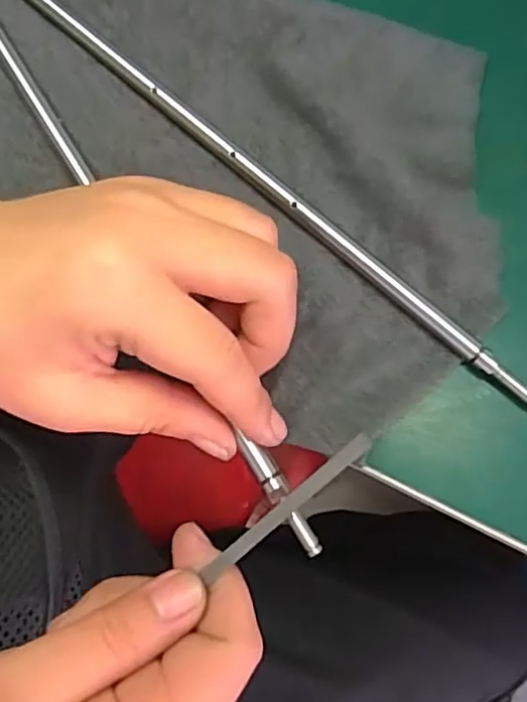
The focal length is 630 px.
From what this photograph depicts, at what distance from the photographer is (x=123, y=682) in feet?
0.64

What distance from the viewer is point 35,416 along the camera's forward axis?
0.19m

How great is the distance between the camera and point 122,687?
0.19 meters

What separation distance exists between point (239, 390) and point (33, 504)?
0.581 feet

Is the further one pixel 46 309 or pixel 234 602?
pixel 234 602

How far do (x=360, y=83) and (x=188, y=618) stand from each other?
0.20m

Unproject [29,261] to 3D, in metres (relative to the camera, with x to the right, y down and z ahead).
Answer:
(-0.061, -0.025, 0.173)

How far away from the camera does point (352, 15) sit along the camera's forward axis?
230 mm

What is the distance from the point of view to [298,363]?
21.6cm

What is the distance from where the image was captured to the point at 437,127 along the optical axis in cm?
23.0

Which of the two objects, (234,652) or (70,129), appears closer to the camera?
(234,652)

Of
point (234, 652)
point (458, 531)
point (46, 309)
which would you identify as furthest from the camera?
point (458, 531)

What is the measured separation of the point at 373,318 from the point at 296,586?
0.28 m

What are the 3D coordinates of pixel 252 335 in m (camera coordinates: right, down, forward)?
(-0.002, -0.006, 0.192)

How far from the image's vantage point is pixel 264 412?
195 millimetres

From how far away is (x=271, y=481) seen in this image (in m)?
0.20

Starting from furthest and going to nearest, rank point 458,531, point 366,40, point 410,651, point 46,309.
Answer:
point 458,531 → point 410,651 → point 366,40 → point 46,309

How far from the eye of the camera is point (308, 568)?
17.59 inches

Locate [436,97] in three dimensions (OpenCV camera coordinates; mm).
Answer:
(68, -99, 230)

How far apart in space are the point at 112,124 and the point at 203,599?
0.17 metres

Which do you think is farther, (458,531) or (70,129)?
(458,531)

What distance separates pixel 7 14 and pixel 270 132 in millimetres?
115

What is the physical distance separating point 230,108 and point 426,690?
1.195ft
